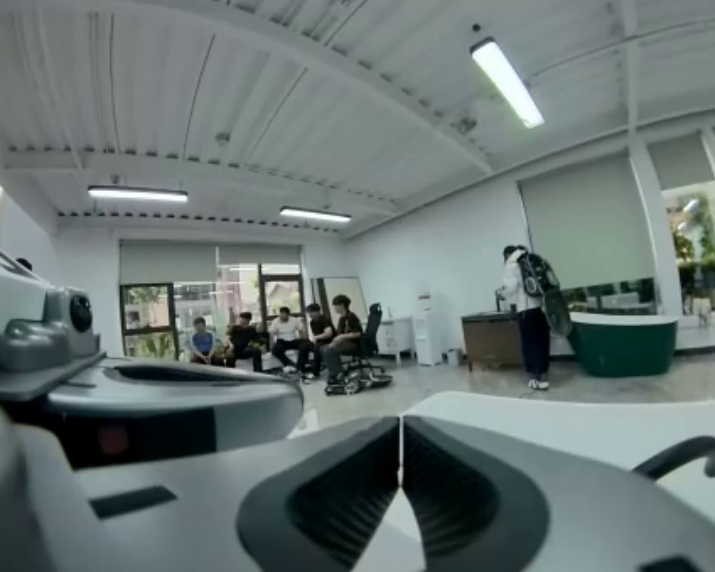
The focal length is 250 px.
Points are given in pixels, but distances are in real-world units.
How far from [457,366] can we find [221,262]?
14.701 feet

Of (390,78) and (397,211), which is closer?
(390,78)

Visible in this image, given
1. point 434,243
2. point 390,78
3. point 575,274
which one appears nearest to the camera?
point 390,78

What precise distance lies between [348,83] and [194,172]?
2039 millimetres

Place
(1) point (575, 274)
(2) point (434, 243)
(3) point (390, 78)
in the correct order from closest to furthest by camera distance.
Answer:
(3) point (390, 78)
(1) point (575, 274)
(2) point (434, 243)

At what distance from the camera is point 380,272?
526.8 cm

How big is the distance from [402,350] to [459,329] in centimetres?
109.7

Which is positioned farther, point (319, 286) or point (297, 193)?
point (319, 286)

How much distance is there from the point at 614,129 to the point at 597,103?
40.2 cm

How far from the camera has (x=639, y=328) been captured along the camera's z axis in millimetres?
1448

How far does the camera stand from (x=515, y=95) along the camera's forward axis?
1.490 metres

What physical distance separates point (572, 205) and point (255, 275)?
5448mm

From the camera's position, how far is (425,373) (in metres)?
3.338

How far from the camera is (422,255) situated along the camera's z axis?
14.461 ft

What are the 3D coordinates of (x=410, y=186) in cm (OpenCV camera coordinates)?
(82.4, -162.0, 389.2)

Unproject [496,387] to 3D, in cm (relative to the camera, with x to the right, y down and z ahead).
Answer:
(146.5, 110.6, 235.6)

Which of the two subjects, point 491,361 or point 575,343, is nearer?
point 575,343

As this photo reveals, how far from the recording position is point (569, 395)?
5.555 ft

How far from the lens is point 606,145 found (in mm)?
2003

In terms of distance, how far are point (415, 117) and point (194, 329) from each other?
4.484 meters

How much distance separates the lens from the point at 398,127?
96.75 inches

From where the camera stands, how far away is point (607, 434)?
44.5 cm

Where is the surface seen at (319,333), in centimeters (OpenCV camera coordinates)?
(-63.6, 77.8, 421.6)
